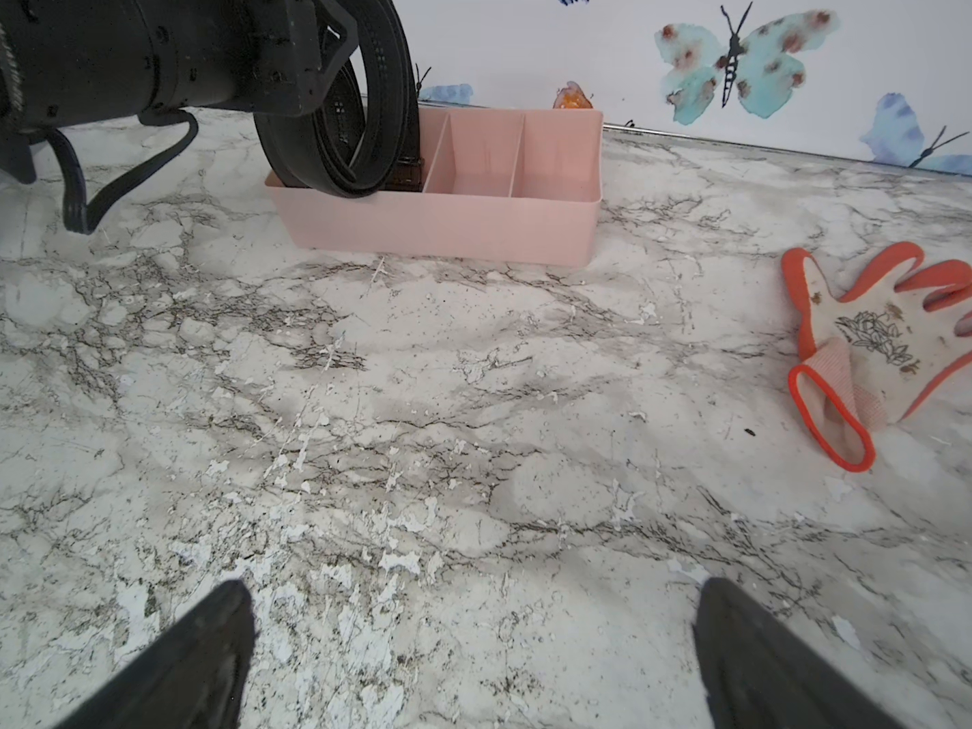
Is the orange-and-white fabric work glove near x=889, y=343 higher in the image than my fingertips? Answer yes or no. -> yes
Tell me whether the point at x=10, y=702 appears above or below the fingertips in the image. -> below
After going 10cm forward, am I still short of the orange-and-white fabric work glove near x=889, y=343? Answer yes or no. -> yes
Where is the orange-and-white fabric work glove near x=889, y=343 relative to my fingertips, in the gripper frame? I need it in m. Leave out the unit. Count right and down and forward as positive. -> [0.300, 0.056, 0.230]
